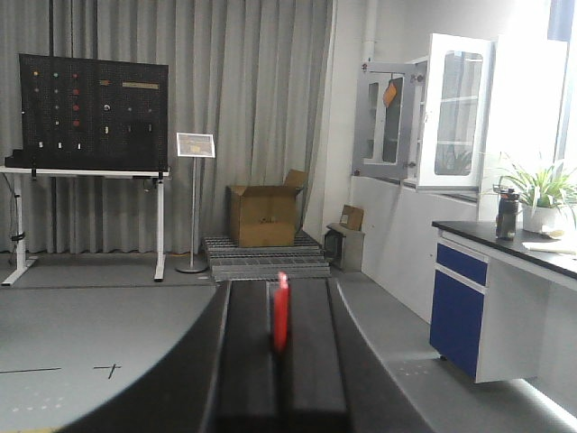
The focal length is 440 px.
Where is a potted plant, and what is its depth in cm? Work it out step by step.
Location: (547, 188)
Endpoints: (540, 168), (540, 232)
Size in the image = 232 - 168 = 64 px
Physical size ≈ 29.9 cm
Depth = focal length · physical size / size in the image = 440 · 29.9 / 64 = 205.6 cm
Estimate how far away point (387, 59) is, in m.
4.074
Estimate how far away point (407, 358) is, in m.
2.385
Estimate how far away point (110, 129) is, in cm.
315.3
